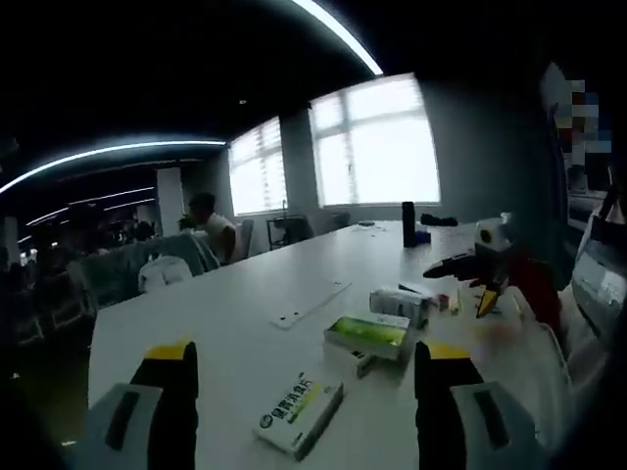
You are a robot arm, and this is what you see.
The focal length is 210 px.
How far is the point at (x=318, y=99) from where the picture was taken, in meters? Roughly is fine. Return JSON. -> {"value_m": 2.67}
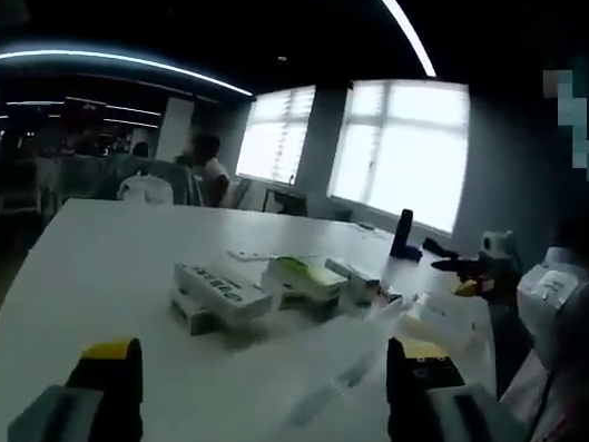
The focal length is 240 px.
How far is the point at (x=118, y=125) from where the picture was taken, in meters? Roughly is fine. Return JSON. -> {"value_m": 3.87}
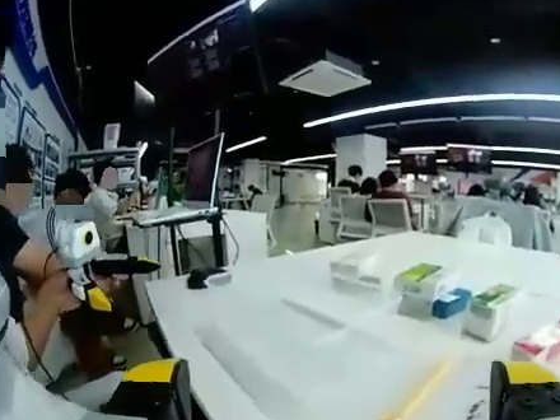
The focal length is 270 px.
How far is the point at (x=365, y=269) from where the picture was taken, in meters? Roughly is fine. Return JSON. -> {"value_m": 0.52}
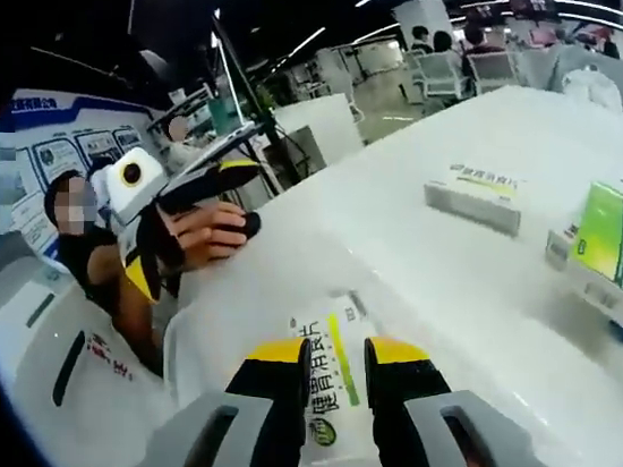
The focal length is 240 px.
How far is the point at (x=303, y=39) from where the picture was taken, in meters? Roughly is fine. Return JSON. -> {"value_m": 3.94}
